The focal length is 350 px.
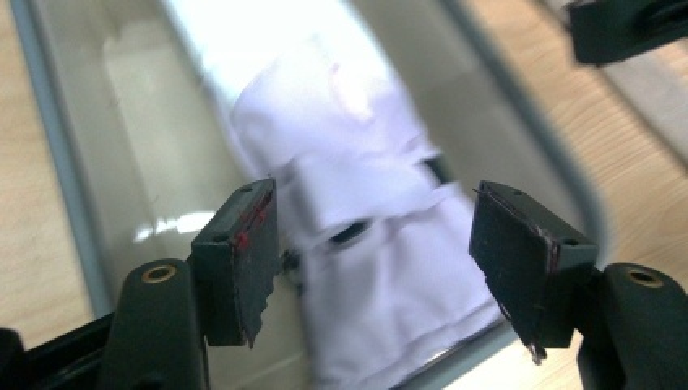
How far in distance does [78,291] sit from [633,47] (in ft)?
0.79

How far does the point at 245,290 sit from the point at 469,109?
0.816ft

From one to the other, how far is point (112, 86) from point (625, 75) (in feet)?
1.42

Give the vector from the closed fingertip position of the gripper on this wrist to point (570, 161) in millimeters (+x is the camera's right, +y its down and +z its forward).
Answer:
(95, -23, 49)

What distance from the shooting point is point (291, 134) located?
0.12m

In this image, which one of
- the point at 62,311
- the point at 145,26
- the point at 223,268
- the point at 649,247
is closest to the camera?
the point at 223,268

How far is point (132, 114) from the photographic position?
203 millimetres

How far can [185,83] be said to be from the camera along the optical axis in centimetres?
22.1

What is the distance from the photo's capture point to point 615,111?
1.032 ft

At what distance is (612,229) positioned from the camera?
26.1cm

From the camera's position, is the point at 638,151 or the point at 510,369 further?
the point at 638,151

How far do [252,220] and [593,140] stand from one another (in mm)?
321

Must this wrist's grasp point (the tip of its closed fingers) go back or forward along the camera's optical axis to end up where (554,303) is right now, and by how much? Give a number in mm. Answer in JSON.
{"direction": "back", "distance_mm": 46}

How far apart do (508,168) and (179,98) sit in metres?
0.23

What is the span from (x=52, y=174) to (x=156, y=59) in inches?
3.65

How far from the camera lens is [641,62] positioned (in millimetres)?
354

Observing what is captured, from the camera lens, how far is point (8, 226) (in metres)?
0.16

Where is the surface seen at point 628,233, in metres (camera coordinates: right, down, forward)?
(0.215, 0.029, 0.264)

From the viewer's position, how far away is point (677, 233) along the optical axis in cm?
27.6

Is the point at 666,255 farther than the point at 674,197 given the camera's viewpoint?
No

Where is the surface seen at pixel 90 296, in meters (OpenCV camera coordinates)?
(-0.117, 0.046, 0.160)

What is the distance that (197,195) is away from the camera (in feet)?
0.64

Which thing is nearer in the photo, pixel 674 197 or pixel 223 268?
pixel 223 268

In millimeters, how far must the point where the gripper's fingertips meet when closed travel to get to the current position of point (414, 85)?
186

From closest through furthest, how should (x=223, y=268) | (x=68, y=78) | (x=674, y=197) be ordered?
(x=223, y=268)
(x=68, y=78)
(x=674, y=197)

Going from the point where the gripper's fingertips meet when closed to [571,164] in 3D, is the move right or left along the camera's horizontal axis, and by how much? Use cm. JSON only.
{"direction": "right", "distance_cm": 9.6}

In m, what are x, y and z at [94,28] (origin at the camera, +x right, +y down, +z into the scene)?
(-0.154, -0.103, 0.215)
